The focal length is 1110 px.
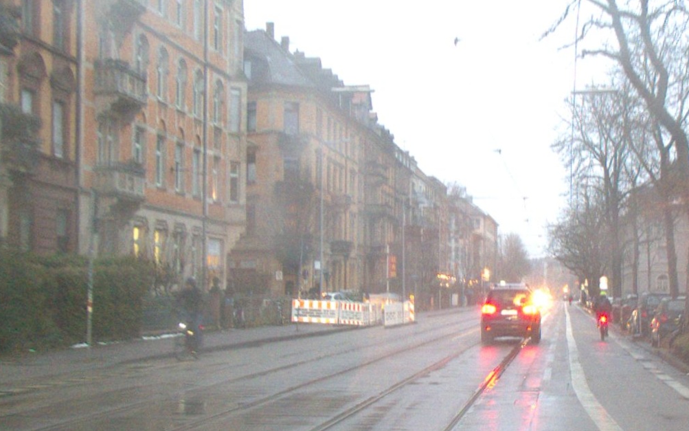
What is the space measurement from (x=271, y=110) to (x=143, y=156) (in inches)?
1224

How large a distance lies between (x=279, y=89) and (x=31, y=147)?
43.4m

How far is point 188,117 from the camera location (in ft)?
182

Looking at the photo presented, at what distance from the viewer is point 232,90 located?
204 ft

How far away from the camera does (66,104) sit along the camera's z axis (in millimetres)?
42567

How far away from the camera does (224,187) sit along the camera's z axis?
199 ft

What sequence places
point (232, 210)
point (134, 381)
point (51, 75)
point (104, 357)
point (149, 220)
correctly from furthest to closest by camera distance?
point (232, 210) > point (149, 220) > point (51, 75) > point (104, 357) > point (134, 381)

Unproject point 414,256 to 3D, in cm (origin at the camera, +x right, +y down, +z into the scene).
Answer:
(324, 182, 5096)

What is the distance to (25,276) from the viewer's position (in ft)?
84.2

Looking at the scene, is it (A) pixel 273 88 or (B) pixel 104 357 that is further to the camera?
(A) pixel 273 88

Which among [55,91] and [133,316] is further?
[55,91]

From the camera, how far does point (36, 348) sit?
26.8 m

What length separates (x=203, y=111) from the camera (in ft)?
190

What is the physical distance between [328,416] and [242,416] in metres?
3.86

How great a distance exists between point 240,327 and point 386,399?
10.2m

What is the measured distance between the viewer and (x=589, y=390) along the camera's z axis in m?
17.3

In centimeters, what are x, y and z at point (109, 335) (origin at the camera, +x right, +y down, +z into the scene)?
(-643, 315, 3106)

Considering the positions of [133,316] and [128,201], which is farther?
[128,201]

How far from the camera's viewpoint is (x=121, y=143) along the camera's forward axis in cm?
4713

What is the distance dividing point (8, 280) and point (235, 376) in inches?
1021

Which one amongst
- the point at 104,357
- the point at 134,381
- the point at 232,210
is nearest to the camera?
the point at 134,381

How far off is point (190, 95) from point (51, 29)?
14672 millimetres

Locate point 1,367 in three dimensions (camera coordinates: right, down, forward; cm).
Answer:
(-669, 285, 2228)
